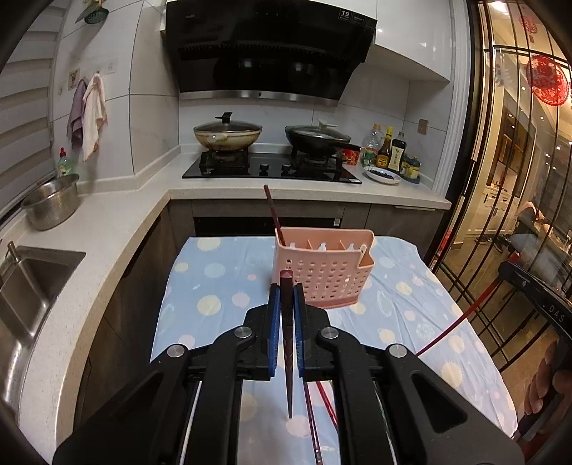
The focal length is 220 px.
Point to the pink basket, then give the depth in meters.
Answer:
(324, 272), 0.358 meters

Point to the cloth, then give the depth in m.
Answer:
(215,282), 0.436 m

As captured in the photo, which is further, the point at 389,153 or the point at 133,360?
the point at 389,153

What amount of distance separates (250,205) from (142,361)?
629 mm

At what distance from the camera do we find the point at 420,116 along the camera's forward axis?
105.0cm

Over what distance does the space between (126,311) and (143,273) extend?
0.14m

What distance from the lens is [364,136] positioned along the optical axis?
4.158ft

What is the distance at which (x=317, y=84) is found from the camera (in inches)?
38.12

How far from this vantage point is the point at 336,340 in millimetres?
67

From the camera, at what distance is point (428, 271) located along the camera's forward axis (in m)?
0.54

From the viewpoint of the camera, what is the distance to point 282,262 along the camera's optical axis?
1.130 feet

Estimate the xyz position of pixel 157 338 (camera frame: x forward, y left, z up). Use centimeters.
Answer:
(30.0, 22.1, -18.3)

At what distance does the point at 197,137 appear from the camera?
2.771 feet

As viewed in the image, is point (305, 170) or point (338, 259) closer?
point (338, 259)

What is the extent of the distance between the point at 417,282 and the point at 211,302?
0.50 m

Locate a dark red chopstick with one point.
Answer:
(288, 357)

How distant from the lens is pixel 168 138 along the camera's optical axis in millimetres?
939

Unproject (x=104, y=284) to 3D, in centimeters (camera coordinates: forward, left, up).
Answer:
(30.7, 34.9, -9.9)

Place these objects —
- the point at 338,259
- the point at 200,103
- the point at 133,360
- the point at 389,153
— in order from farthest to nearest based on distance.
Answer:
the point at 389,153
the point at 200,103
the point at 133,360
the point at 338,259

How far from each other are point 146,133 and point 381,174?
3.633 ft
